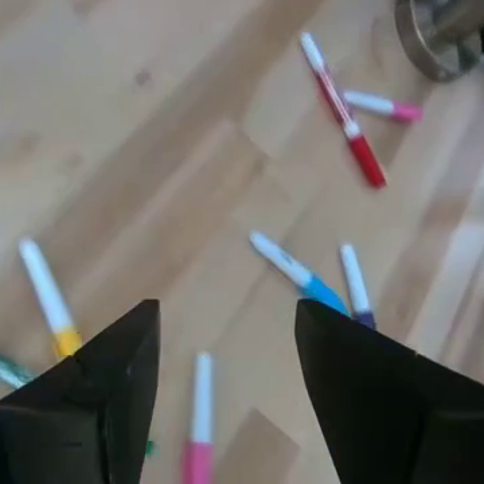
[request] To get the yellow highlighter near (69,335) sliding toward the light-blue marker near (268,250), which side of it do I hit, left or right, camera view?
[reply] Left
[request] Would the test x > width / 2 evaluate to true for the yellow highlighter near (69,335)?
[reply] No
